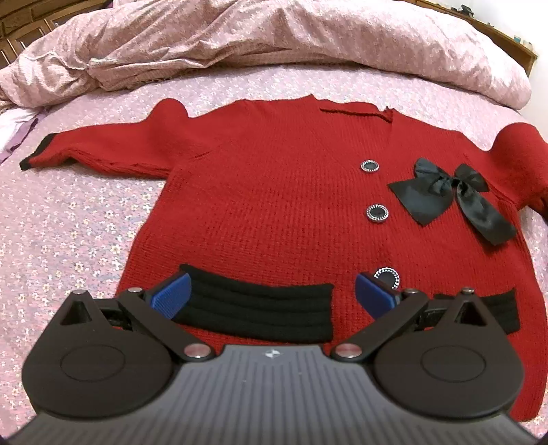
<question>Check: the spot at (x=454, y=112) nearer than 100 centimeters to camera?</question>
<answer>Yes</answer>
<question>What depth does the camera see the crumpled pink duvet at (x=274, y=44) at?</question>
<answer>45.8 centimeters</answer>
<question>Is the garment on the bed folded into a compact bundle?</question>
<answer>No, the garment is spread out flat.</answer>
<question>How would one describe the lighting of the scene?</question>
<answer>Bright and clear</answer>
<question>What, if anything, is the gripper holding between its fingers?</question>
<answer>Nothing</answer>
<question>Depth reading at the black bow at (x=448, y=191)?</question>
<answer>26.4 centimeters</answer>
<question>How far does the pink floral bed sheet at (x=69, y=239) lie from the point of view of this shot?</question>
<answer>23.1 centimeters</answer>
